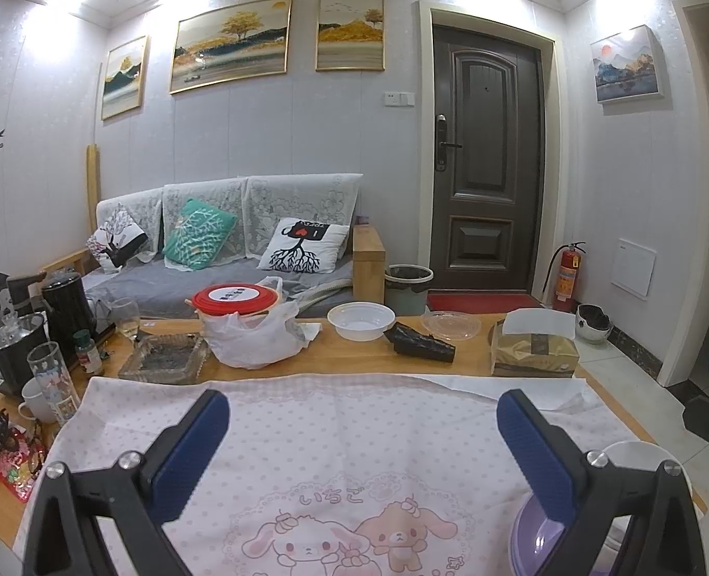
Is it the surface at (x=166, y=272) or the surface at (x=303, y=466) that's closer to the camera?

the surface at (x=303, y=466)

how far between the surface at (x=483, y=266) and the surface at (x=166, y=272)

2.06 m

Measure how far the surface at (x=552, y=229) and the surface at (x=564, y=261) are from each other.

0.27 m

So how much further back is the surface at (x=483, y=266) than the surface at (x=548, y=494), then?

2.10 m

